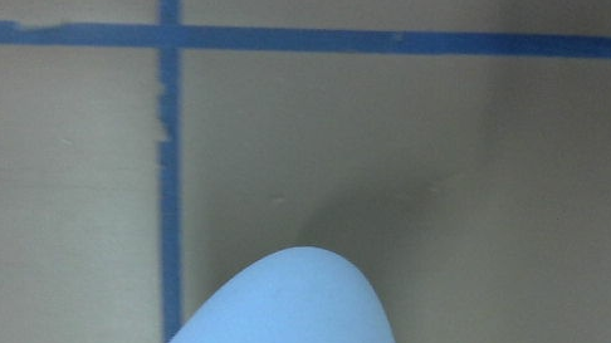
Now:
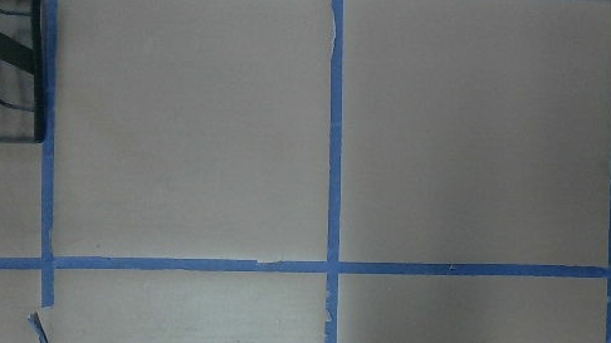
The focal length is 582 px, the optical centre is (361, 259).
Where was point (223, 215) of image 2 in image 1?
out of view
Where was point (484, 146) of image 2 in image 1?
out of view
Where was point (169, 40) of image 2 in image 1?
out of view
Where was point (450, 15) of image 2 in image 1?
out of view
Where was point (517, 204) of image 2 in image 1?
out of view
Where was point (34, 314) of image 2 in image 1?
out of view
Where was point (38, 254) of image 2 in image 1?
out of view
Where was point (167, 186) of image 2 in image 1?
out of view
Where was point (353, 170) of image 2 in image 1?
out of view
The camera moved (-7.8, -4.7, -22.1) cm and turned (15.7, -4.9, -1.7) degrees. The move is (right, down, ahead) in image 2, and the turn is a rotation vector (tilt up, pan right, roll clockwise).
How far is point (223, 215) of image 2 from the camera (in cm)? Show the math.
Match in image 1: out of view, so can't triangulate
Depth by eye ≈ 49.3 cm
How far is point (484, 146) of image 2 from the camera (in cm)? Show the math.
Match in image 1: out of view, so can't triangulate
Depth by eye ≈ 49.6 cm
